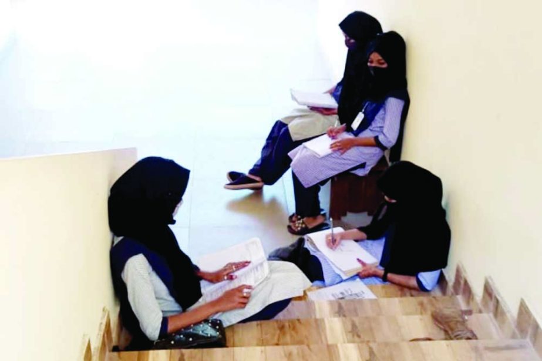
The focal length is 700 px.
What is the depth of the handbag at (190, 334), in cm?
254.1
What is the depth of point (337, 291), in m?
3.23
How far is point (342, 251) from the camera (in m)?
3.41
